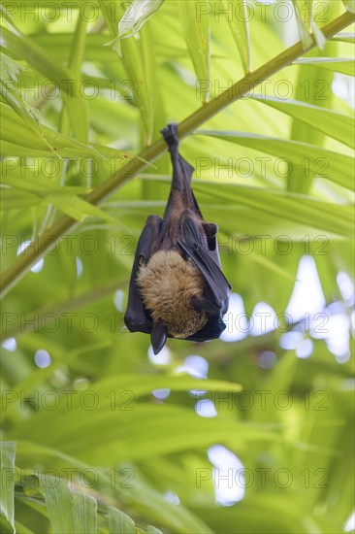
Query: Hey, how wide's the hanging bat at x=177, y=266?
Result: about 0.10 m
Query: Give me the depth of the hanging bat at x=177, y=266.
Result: about 1.41 m
